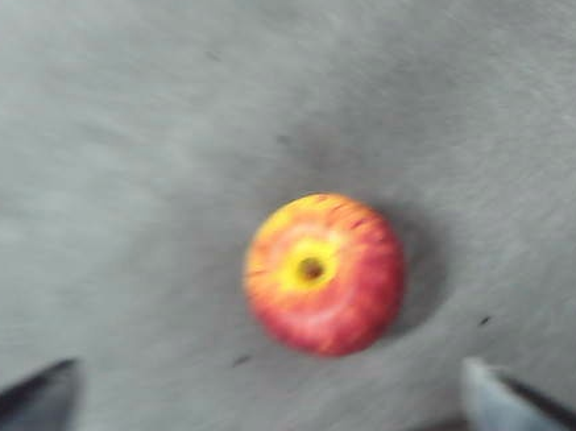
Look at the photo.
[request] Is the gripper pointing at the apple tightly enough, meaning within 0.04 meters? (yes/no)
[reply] Yes.
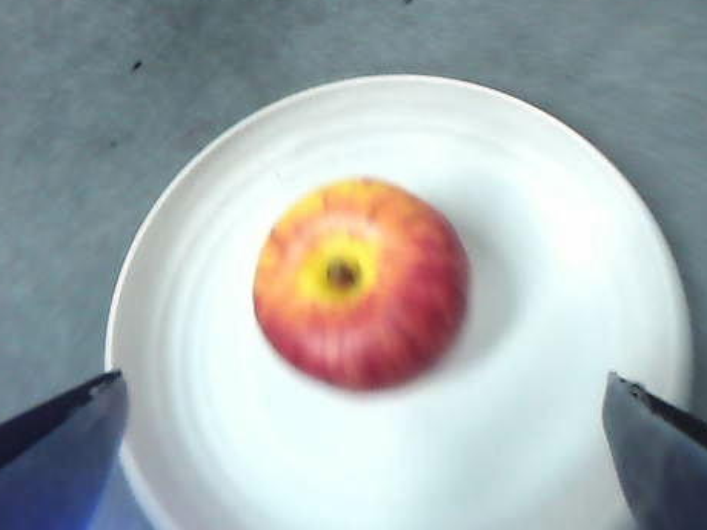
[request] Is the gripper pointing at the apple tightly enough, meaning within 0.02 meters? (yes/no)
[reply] Yes.
